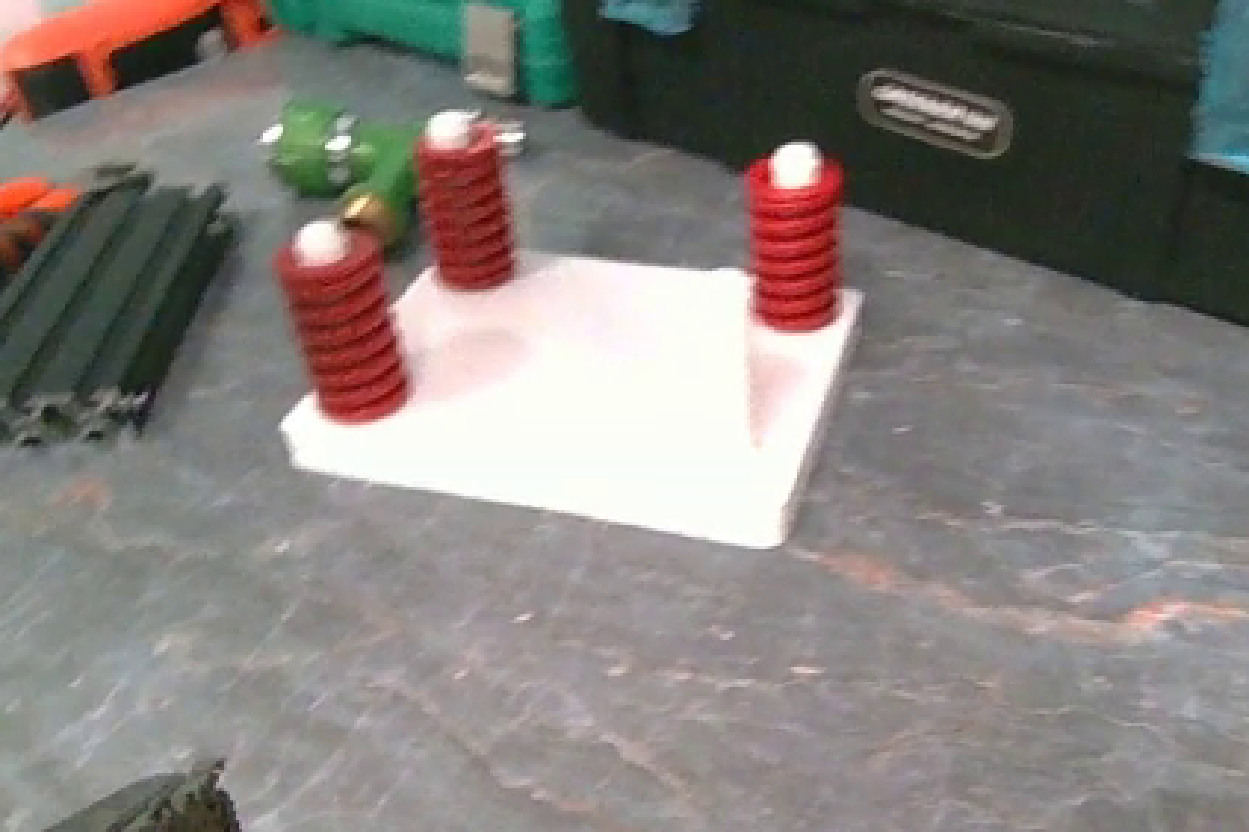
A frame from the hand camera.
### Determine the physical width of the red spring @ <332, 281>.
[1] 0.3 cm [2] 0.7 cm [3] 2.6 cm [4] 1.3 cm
[3] 2.6 cm

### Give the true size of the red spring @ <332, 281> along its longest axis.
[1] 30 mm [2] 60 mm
[2] 60 mm

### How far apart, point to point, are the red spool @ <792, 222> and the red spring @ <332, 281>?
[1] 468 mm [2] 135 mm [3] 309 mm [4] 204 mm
[2] 135 mm

